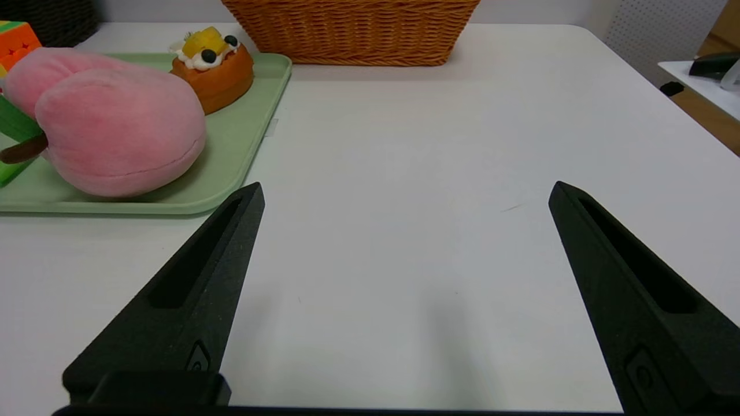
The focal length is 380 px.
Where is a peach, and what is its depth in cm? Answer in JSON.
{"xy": [110, 123], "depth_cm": 22.4}
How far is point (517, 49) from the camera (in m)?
0.49
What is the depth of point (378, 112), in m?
0.36
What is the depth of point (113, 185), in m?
0.24
